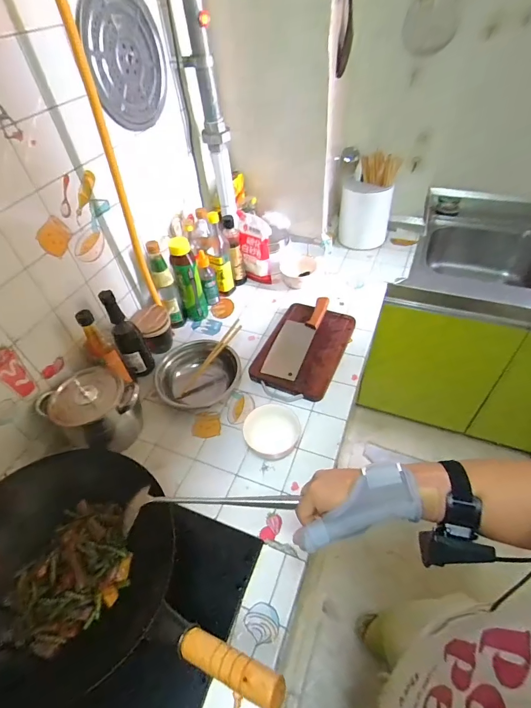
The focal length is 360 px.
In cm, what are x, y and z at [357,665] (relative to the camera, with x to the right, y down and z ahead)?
(28.3, 95.7, 109.9)

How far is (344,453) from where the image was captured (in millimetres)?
1539

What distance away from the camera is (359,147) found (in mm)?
1148

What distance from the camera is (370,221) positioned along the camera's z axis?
3.836 ft

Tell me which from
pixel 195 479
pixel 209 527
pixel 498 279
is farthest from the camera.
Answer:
pixel 498 279

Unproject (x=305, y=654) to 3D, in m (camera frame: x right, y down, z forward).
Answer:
(0.125, 0.932, 1.109)

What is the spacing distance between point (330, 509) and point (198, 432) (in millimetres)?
428

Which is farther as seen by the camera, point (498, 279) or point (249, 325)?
point (498, 279)

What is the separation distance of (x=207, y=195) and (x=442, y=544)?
1075mm

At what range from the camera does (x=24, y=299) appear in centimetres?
66.2

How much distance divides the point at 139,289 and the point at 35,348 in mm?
305

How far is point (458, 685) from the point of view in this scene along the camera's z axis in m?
0.301

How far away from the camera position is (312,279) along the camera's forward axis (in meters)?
1.117

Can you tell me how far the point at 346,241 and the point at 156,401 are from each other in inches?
32.75

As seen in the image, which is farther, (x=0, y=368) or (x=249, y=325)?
(x=249, y=325)

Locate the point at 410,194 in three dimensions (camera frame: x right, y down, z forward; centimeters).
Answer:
(48.2, -52.9, 118.7)

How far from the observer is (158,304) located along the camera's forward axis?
0.945m

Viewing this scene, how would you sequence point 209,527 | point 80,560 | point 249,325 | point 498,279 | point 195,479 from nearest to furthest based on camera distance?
point 80,560 → point 209,527 → point 195,479 → point 249,325 → point 498,279

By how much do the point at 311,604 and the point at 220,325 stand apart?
967 mm

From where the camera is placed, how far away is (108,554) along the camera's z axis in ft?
1.849

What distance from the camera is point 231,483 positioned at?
715 millimetres

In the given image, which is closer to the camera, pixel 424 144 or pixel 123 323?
pixel 123 323

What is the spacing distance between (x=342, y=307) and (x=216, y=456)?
56.9 cm
